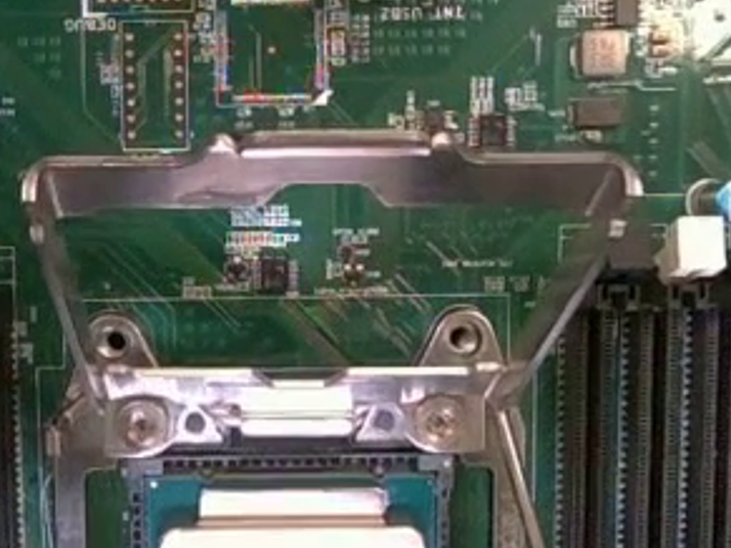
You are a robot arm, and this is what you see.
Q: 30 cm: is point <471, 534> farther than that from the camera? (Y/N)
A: N
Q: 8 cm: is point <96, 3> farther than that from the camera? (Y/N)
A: Y
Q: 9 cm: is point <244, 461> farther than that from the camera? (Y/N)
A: Y
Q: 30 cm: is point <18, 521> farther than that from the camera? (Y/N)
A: N
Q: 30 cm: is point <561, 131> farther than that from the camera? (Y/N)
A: N
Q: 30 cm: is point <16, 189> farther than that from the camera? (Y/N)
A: N
